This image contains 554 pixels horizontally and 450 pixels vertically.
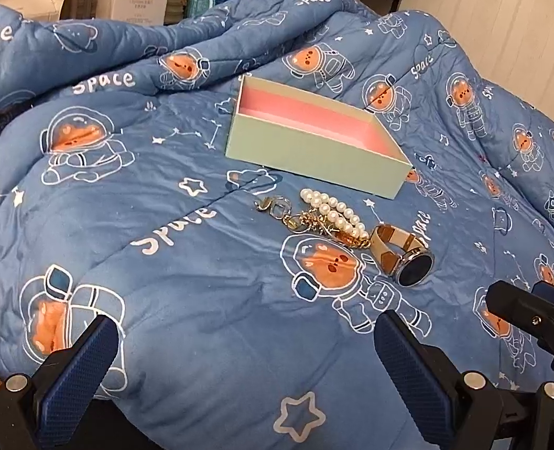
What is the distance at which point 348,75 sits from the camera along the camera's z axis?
0.47 m

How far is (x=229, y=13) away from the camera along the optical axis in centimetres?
48.6

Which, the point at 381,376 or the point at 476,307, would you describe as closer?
the point at 381,376

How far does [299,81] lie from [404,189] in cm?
22.8

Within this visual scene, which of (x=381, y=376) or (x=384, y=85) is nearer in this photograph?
(x=381, y=376)

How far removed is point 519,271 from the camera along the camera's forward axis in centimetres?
34.5

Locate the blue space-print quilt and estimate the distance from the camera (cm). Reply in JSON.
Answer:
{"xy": [195, 269], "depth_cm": 18.8}

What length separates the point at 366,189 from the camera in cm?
34.6

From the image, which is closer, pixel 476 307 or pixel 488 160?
pixel 476 307

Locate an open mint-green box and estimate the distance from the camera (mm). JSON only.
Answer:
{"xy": [316, 151], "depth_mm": 314}

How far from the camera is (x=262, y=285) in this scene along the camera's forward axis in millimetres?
199

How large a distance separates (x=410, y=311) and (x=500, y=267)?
21.7cm

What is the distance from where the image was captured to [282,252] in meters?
0.23

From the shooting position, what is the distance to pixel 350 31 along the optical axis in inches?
18.11

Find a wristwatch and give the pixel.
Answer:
(402,255)

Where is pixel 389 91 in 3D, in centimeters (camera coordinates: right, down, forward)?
(19.9, -22.8, 49.8)

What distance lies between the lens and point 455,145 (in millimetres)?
555

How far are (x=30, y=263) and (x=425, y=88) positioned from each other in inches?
24.91

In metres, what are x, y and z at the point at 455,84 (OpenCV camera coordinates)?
(0.355, -0.269, 0.514)

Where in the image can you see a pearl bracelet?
(334,211)

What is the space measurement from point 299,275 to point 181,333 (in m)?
0.09
